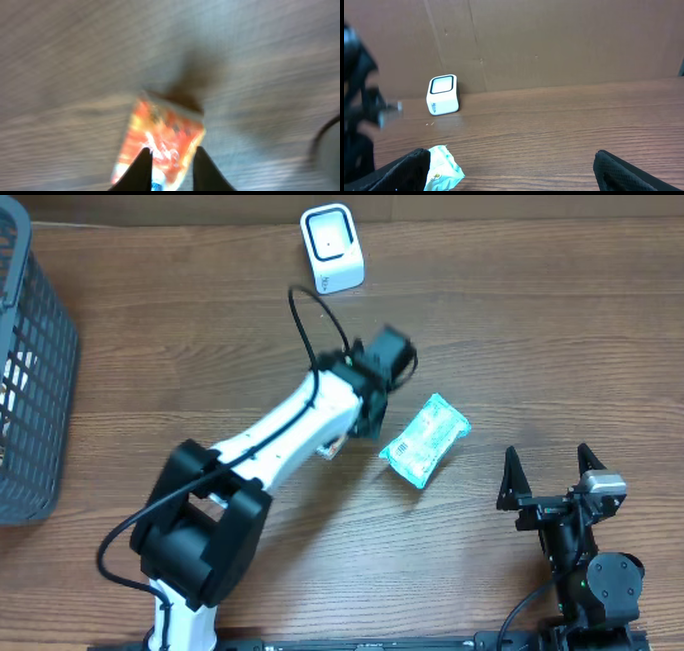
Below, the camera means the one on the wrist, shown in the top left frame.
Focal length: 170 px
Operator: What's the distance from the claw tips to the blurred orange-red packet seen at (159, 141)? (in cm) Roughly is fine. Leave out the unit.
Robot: 3
